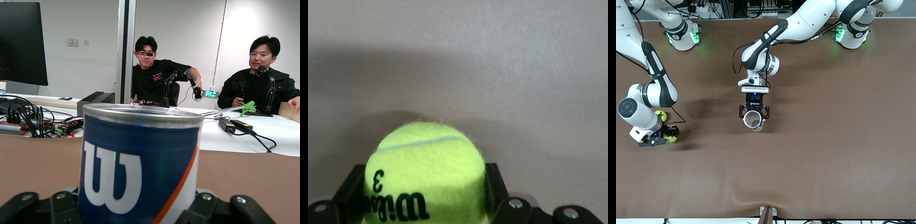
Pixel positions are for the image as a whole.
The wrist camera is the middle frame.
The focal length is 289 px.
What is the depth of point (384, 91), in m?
0.192
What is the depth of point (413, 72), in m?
0.192
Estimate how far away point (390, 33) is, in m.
0.190
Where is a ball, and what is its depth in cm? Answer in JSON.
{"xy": [425, 180], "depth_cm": 12.3}
